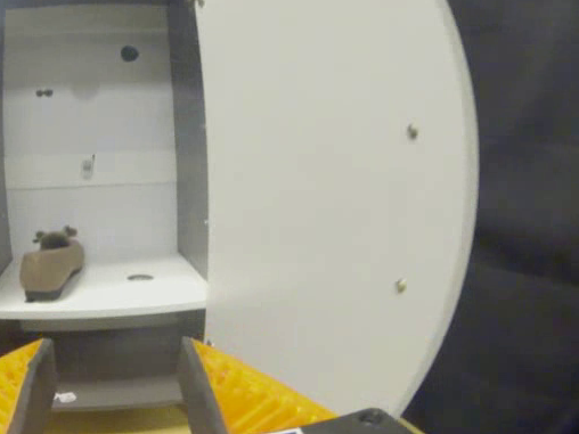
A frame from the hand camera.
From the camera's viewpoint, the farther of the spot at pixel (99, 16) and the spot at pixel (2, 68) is the spot at pixel (99, 16).
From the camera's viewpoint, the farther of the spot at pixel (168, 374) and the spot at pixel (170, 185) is the spot at pixel (170, 185).
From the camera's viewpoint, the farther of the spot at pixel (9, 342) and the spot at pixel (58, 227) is the spot at pixel (58, 227).
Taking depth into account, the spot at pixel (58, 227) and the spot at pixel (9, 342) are 28.1 cm apart.
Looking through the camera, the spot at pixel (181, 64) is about 60.0 cm away.
